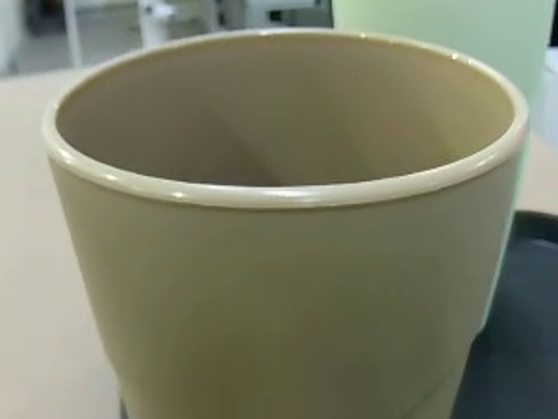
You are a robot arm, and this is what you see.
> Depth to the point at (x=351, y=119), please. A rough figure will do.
The depth is 0.16 meters.
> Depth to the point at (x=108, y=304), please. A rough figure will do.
The depth is 0.10 meters.
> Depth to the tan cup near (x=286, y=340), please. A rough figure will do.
The depth is 0.09 meters.
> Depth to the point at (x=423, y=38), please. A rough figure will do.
The depth is 0.21 meters.
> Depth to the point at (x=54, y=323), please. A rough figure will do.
The depth is 0.32 meters.
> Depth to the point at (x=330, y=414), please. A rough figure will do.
The depth is 0.10 meters.
